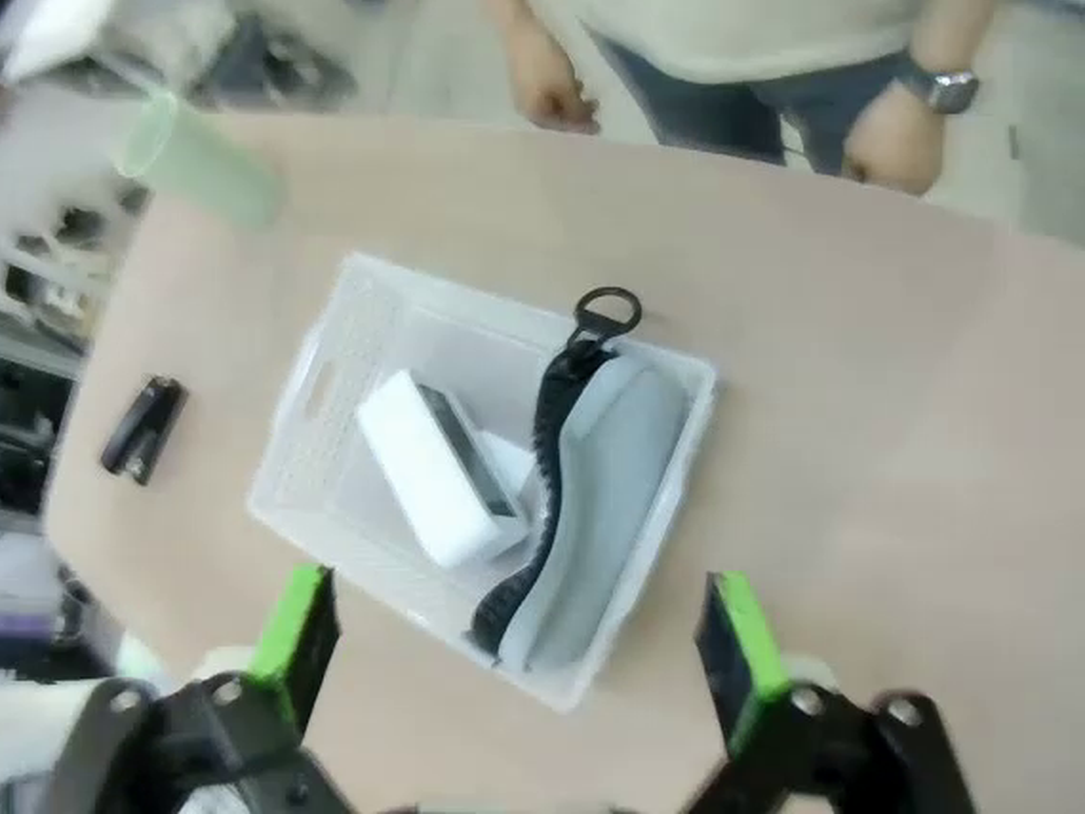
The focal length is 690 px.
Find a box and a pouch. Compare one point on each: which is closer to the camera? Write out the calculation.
Box: at (429, 472), depth ≈ 43.4 cm
Pouch: at (610, 472), depth ≈ 37.9 cm
Depths: 37.9 < 43.4
Closer to the camera: pouch
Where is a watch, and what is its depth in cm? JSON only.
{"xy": [948, 88], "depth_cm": 36.8}
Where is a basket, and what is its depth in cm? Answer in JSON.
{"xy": [303, 457], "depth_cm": 52.3}
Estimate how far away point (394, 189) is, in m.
0.603
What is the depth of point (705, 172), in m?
0.469
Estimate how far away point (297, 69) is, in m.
1.856
